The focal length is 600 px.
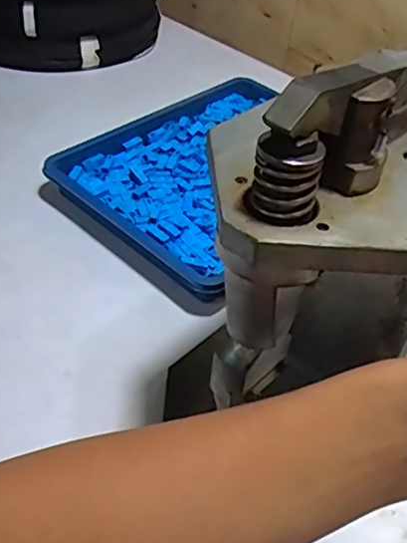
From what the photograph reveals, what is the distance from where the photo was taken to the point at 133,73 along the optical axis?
2.806ft

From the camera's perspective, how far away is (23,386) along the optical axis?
452mm

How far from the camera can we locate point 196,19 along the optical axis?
108.1 cm

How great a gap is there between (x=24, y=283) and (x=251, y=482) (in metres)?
0.326

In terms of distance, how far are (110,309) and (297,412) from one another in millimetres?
278

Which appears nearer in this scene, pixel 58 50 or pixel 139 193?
pixel 139 193

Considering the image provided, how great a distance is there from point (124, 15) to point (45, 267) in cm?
43.8

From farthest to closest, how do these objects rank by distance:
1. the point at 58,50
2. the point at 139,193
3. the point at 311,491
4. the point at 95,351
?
the point at 58,50 → the point at 139,193 → the point at 95,351 → the point at 311,491

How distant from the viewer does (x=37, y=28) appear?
754mm

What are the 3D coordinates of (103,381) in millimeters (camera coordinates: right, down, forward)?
(-76, 83, 465)

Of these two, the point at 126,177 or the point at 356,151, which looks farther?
the point at 126,177

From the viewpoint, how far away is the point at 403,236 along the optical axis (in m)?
0.265

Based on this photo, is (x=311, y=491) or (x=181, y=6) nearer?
(x=311, y=491)

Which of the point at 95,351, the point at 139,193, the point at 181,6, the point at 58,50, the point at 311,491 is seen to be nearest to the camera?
the point at 311,491

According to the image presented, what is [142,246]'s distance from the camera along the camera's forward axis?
55.2cm

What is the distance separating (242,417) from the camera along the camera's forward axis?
0.911 ft

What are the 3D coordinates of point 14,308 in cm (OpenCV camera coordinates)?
(-15.7, 3.0, 50.4)

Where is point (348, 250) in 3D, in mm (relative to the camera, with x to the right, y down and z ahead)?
(63, -9, 260)

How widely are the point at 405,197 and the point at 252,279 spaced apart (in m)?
0.086

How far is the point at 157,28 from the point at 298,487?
2.555 feet

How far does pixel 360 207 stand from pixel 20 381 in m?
0.295

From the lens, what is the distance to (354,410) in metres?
0.251

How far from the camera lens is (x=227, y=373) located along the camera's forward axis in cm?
33.8
